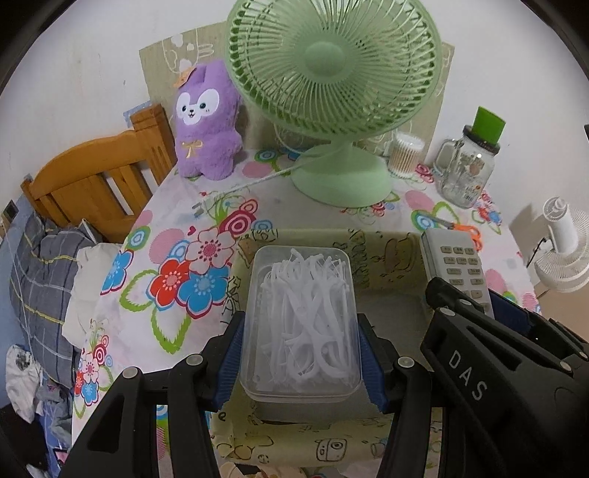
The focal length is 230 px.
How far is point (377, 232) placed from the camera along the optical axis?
0.17 meters

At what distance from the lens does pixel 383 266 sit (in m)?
0.19

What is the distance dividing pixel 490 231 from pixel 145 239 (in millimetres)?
594

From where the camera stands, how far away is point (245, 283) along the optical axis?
0.519ft

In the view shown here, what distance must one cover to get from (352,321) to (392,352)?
0.03 meters

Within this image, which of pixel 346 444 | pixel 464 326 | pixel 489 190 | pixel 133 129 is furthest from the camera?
pixel 489 190

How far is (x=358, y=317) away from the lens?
10.8 centimetres

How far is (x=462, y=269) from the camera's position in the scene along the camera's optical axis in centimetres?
12.7

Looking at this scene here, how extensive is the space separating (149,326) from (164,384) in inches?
8.29

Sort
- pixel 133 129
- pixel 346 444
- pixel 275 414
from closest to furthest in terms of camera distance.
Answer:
1. pixel 346 444
2. pixel 275 414
3. pixel 133 129

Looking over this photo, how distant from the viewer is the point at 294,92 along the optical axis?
0.616 feet

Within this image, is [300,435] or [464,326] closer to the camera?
[464,326]

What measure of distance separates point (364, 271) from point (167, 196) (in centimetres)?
36.3

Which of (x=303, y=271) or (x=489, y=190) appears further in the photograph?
(x=489, y=190)

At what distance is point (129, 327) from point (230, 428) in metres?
0.21

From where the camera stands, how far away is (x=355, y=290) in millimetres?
218

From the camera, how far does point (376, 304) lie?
0.21 metres

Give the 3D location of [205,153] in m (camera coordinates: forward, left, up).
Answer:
(0.349, 0.151, 0.147)

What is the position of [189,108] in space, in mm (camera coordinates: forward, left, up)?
(311, 177, 224)

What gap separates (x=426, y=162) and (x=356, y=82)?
36.0cm

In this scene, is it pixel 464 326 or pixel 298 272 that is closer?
pixel 464 326

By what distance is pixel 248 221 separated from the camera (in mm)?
319

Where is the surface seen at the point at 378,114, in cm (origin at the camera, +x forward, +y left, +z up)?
(19.1, -8.1, 12.6)
